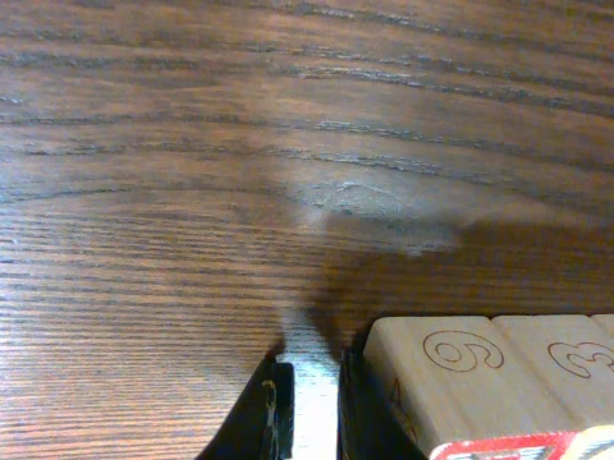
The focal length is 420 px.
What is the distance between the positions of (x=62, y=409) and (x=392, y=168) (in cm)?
8.8

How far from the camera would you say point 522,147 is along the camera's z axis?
0.08 metres

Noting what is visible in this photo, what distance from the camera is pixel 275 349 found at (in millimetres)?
94

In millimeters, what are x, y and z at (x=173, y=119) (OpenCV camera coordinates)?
(-21, -17, 64)

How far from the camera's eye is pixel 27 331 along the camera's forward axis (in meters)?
0.08

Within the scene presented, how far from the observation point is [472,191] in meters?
0.08

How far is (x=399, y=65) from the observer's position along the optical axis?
0.07 m

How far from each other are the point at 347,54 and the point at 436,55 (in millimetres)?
15

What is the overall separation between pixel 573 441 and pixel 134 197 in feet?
0.29

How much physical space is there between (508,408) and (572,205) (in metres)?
0.04

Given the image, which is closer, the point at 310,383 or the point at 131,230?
the point at 131,230

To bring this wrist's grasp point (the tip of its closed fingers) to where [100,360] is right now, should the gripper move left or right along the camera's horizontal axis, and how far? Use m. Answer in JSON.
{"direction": "left", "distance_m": 0.041}

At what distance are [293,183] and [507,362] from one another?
58 millimetres

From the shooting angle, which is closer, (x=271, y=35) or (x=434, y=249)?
(x=271, y=35)

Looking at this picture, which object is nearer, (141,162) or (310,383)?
(141,162)

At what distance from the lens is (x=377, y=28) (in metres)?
0.06

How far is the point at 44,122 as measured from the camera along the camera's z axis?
0.06 metres

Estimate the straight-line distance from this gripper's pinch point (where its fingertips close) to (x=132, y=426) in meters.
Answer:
0.04

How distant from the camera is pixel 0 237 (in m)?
0.07

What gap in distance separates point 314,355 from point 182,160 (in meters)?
0.06

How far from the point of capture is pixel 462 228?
8.7cm

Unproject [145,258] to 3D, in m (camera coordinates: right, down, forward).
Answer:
(-0.030, 0.005, 0.076)

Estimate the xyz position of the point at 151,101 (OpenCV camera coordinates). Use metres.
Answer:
(-0.024, -0.020, 0.062)

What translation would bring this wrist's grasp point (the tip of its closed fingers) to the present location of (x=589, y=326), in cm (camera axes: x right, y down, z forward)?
(7.2, -1.0, 0.7)
